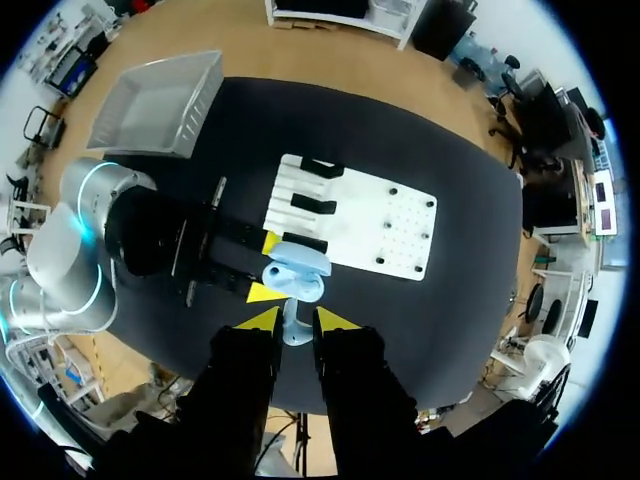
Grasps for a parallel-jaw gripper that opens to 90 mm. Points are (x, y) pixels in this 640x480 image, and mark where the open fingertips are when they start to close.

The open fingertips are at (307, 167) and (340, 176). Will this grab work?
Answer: No

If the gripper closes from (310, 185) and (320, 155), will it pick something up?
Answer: Yes

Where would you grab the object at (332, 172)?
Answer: [[317, 182], [323, 160]]

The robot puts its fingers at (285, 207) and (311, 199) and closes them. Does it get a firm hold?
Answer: No

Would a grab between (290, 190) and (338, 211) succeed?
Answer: Yes

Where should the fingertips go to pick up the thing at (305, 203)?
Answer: [[309, 218], [315, 193]]

